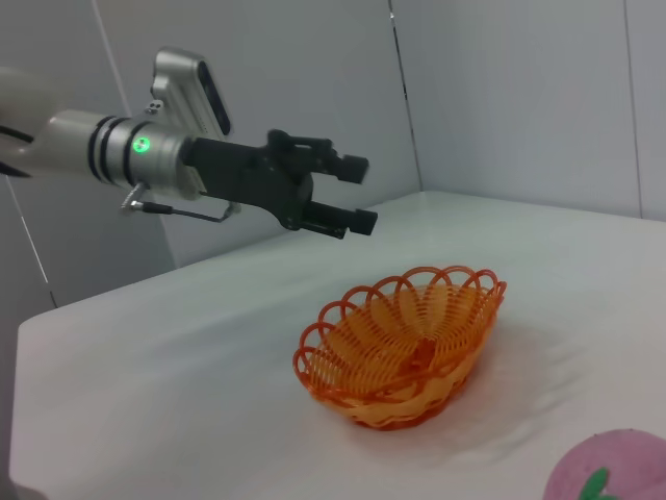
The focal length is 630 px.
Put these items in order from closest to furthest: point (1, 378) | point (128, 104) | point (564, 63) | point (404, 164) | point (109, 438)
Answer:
point (109, 438) → point (564, 63) → point (128, 104) → point (404, 164) → point (1, 378)

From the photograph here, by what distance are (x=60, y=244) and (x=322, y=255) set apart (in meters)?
0.624

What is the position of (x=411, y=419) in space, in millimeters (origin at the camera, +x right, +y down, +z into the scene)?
(42, 97, 367)

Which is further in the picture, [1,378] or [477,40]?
[1,378]

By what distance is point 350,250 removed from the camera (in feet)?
2.454

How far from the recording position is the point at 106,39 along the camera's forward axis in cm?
78.7

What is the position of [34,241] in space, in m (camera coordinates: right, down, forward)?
(-0.540, -0.018, 1.126)

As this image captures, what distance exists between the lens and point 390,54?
3.082ft

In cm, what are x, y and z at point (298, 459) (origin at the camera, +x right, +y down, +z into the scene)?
(-2.4, 11.9, 36.0)

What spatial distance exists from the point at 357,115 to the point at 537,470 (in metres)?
0.703

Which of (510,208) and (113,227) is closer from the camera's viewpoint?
(510,208)

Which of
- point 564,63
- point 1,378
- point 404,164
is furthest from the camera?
point 1,378

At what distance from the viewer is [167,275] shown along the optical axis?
0.823 meters

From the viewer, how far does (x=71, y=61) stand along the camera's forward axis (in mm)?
1052

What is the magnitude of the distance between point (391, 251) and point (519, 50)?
0.894 feet

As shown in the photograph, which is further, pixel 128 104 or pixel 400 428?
pixel 128 104

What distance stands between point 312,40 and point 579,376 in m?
0.655

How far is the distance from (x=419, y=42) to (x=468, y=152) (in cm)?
17.3

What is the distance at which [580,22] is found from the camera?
63.6 cm

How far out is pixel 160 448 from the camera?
0.407 meters

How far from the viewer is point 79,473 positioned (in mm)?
399

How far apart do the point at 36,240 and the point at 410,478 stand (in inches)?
39.29

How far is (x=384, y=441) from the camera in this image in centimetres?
35.9
